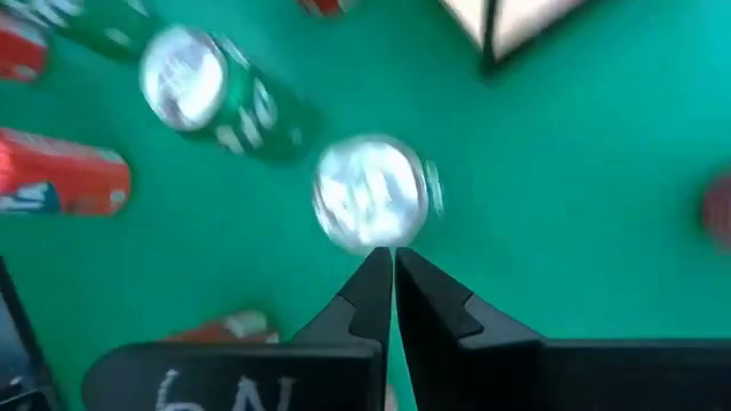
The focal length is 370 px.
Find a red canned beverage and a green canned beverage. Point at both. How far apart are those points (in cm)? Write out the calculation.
Red canned beverage: at (64, 177), depth ≈ 29.4 cm
Green canned beverage: at (214, 97), depth ≈ 20.2 cm
Offset in the image plane ≈ 16.2 cm
Depth offset = 29.4 - 20.2 = 9.2 cm
Straight-line distance = sqrt(offset in the image plane^2 + depth offset^2) = sqrt(16.2^2 + 9.2^2) = 18.6 cm
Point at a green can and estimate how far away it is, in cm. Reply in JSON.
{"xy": [112, 26], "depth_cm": 33.0}
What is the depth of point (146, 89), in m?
0.21
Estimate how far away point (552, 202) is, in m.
0.26
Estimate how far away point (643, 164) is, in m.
0.25
